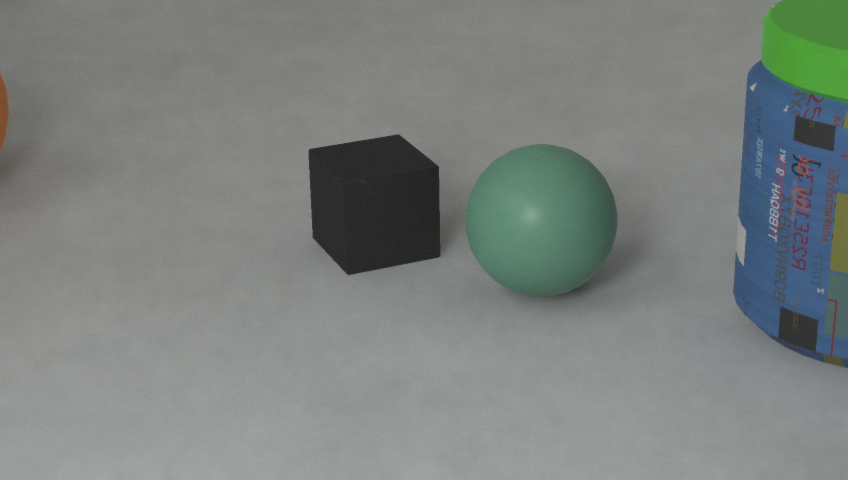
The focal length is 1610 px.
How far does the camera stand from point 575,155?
0.513m

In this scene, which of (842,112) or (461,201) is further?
(461,201)

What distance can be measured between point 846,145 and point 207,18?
18.14 inches

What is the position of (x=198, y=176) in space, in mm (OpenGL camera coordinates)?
(-88, 25, -631)

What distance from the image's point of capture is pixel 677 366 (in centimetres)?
48.1

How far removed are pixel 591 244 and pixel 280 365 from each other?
104 millimetres

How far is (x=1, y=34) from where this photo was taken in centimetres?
81.7

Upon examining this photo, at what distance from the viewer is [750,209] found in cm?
48.5

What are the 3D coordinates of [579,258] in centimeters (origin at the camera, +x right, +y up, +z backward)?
(4.8, -0.6, -50.3)

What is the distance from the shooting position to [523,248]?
500 millimetres

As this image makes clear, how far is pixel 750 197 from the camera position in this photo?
48.4 cm

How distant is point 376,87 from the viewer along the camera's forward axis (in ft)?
2.387

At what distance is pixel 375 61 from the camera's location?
2.505 feet

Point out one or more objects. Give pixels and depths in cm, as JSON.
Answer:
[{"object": "block", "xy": [375, 203], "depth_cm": 53.8}]

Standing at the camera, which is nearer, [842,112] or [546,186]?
[842,112]

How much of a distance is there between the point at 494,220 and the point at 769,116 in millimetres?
91

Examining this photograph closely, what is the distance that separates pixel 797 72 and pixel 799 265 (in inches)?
2.22

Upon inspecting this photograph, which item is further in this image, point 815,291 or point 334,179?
point 334,179
